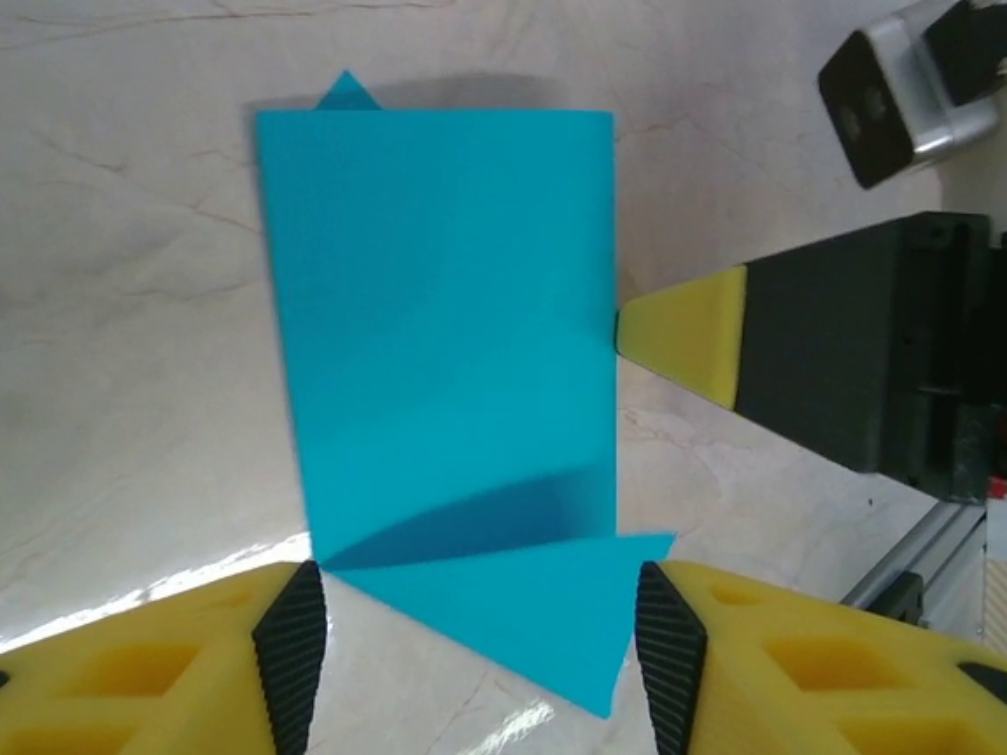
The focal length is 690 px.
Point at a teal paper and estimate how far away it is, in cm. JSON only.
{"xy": [442, 251], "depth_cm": 17.0}
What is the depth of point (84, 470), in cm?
12.3
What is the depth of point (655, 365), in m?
0.184
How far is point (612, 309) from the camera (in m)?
0.206
